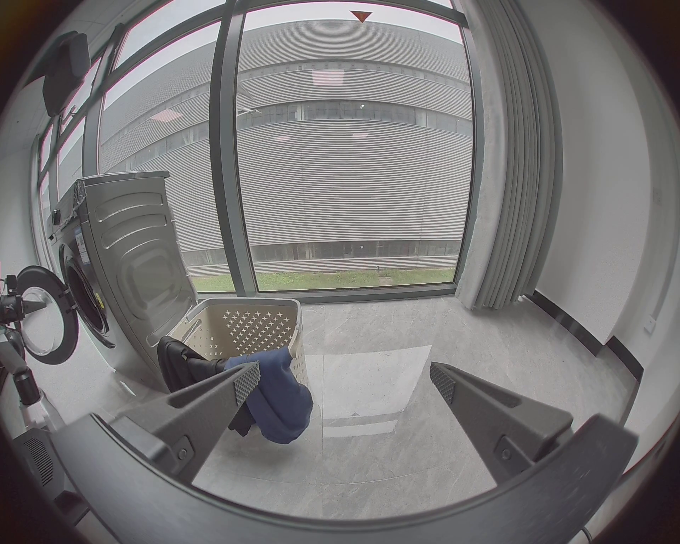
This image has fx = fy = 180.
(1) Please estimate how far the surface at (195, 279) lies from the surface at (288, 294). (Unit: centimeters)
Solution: 70.6 centimeters
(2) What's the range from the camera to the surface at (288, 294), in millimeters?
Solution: 1172 millimeters
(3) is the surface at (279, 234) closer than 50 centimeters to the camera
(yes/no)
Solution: no
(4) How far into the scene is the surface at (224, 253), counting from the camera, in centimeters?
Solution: 104.2 centimeters
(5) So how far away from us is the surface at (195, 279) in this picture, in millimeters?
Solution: 1109 millimeters
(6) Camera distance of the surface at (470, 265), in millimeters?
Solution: 958 millimeters
